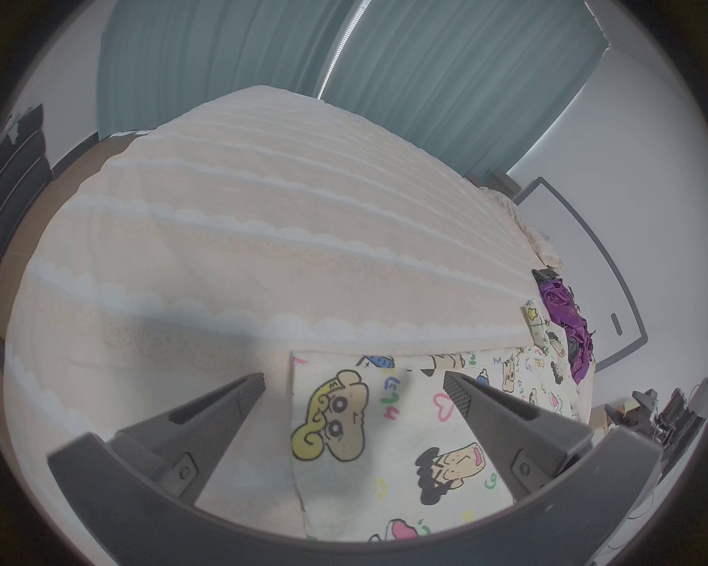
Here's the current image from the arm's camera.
- How far into the scene is the point at [276, 333], counting from the camera? Tell me briefly.
- Roughly 101 millimetres.
- How far into the scene is the point at [511, 356], counting from the camera? Tell me briefly.
- 183 millimetres.
- Need to know if the point at [236, 310] is further from the camera than the point at [489, 229]. Write 1 for yes and 0 for no.
- 0
- Between the point at [470, 225] and the point at [393, 292], which is nearer the lens? Tell me briefly.
- Closer: the point at [393, 292]
- Give me the range from the camera to the point at [328, 387]. Answer in a sentence.
- It's roughly 94 millimetres from the lens.
